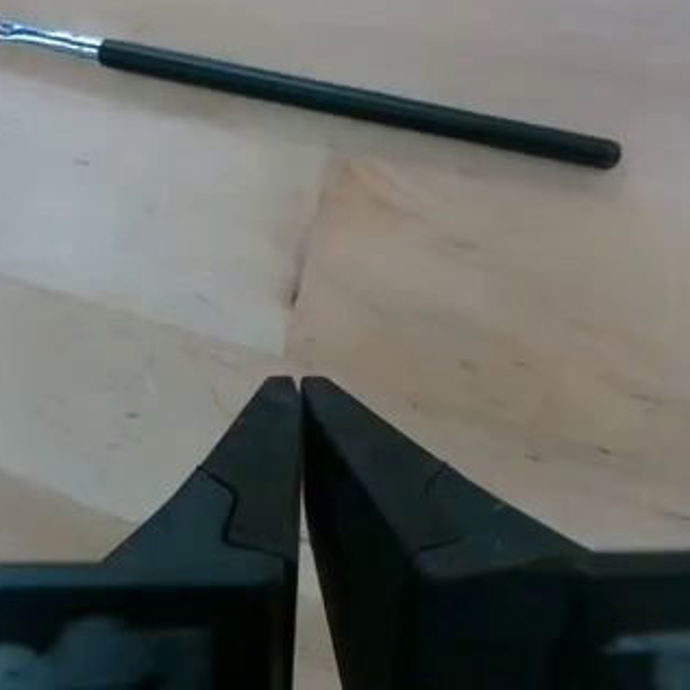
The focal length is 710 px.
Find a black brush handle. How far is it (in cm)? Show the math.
Position in the image: (170, 66)
Edge pixels: (98, 51), (619, 157)
Apparent span = sqrt((619 - 98)**2 + (157 - 51)**2) = 532 px
True span ~ 10.8 cm
Distance = focal length * true span / apparent span = 710 * 10.8 / 532 = 14.4 cm
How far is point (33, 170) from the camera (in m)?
0.166
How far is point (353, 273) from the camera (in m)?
0.139
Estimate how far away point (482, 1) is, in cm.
12.9
